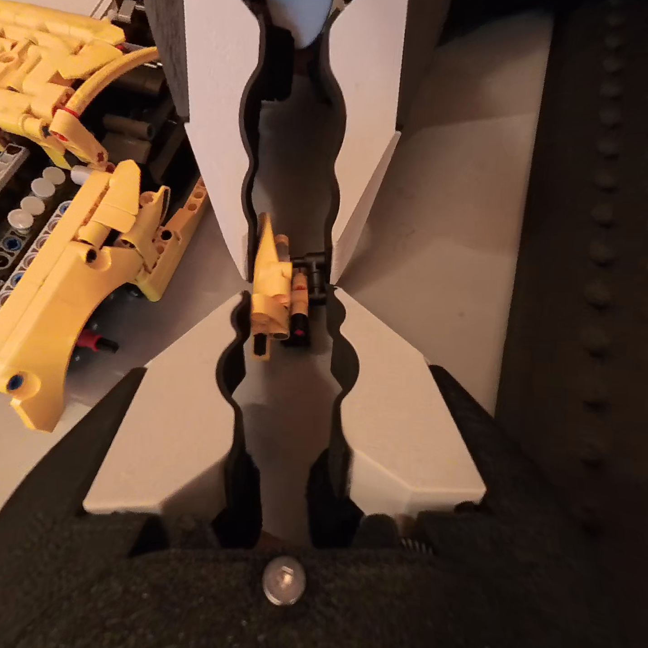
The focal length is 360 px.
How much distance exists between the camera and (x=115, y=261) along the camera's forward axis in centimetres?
13.0

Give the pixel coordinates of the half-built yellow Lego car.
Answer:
(38,231)

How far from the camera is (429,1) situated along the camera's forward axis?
0.388ft

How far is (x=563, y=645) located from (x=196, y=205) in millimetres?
190

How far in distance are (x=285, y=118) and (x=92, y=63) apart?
0.363 feet

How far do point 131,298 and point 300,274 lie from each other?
3.24 inches

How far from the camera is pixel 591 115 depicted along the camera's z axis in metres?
0.206

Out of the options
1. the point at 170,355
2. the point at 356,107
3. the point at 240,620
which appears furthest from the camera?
the point at 356,107

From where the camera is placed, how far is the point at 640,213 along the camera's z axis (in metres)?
0.182

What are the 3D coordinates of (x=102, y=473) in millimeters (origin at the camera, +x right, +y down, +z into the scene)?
(-42, 28, 64)

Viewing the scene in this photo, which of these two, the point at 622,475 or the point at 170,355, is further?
the point at 622,475

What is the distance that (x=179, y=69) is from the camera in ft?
0.391

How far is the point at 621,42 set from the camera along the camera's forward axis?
0.229 metres

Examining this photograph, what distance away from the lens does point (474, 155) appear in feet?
0.705

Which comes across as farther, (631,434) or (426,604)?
(631,434)

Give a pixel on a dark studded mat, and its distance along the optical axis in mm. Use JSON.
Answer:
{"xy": [634, 315], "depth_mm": 162}

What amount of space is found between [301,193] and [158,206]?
80 mm

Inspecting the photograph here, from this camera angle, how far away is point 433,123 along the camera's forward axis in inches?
8.75

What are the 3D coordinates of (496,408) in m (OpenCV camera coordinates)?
(0.069, 0.034, 0.158)
